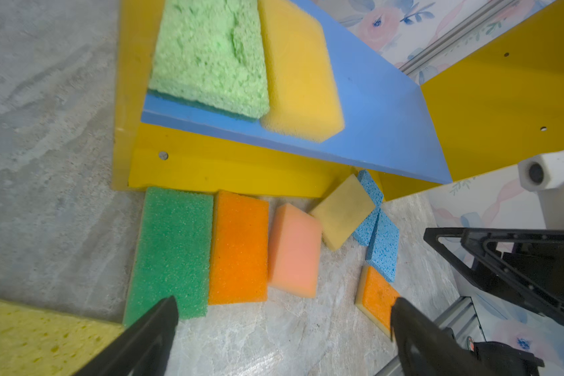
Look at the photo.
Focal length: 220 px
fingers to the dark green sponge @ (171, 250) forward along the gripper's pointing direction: 10.7 centimetres
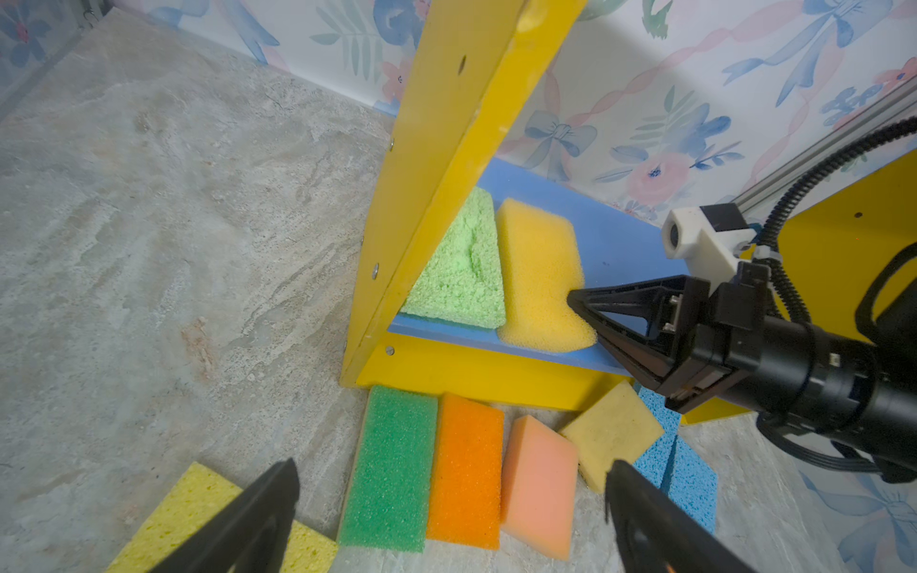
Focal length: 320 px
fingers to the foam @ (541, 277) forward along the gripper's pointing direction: 15.7 centimetres
